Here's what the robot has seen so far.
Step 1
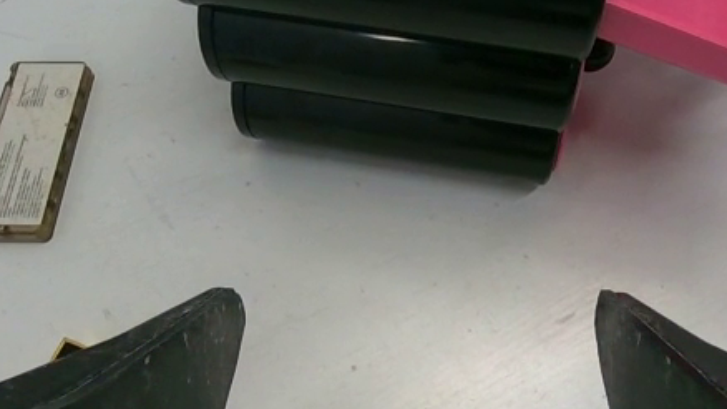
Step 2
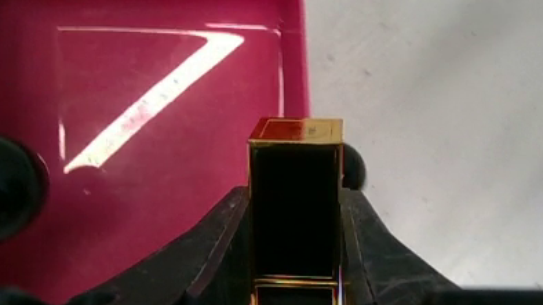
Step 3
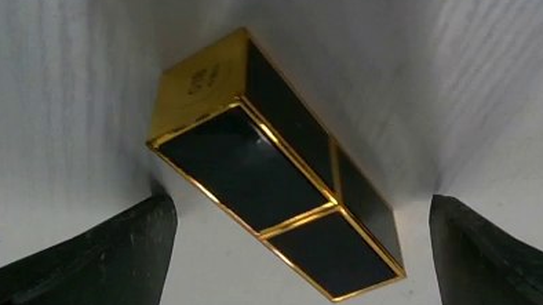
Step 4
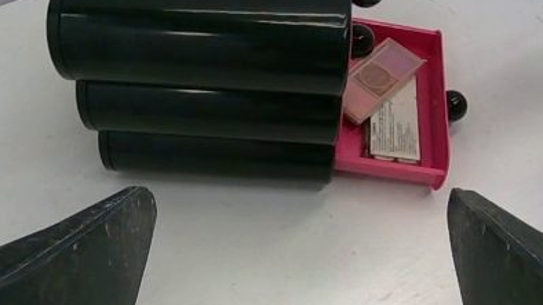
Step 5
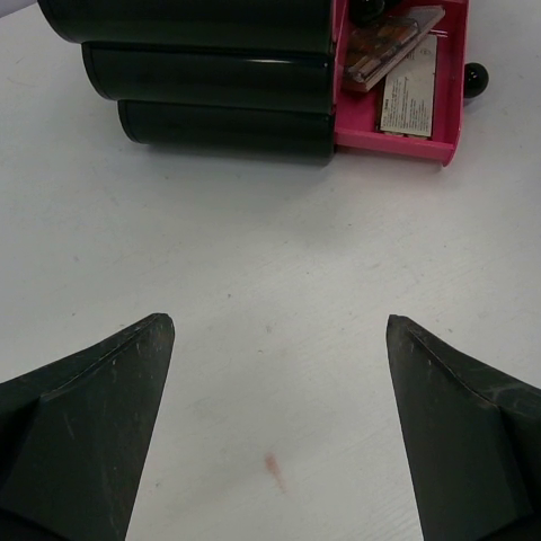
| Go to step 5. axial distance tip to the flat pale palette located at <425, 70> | 32 cm |
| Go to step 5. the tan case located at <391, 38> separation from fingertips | 36 cm |
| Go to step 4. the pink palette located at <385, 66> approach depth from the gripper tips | 31 cm |
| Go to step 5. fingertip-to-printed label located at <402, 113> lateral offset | right by 10 cm |
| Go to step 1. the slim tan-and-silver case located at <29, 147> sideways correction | left by 26 cm |
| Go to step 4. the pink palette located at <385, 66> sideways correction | right by 7 cm |
